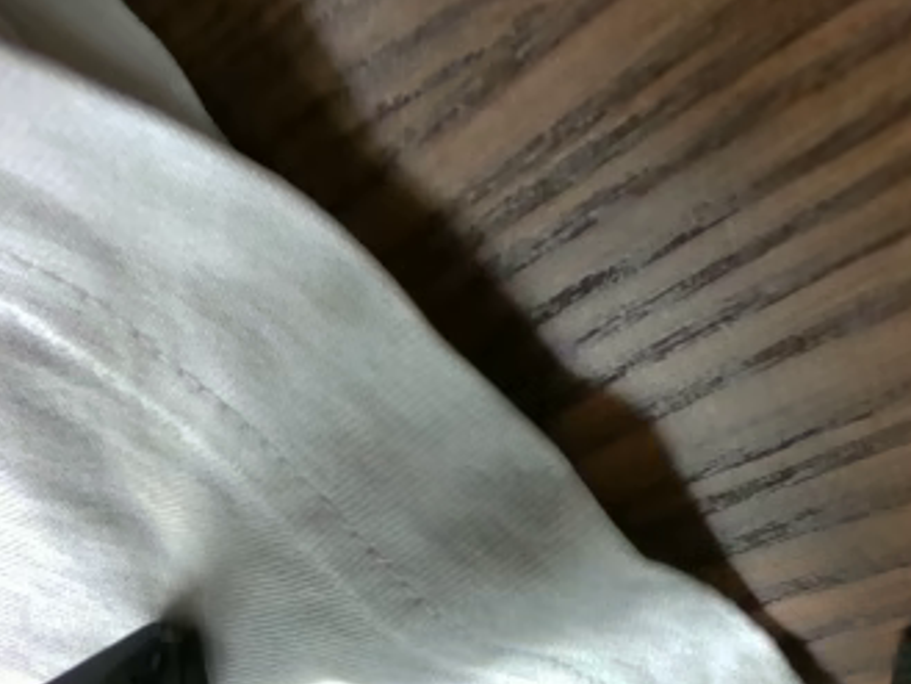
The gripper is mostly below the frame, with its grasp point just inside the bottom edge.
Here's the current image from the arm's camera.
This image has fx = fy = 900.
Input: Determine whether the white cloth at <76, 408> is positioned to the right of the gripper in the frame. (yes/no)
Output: No.
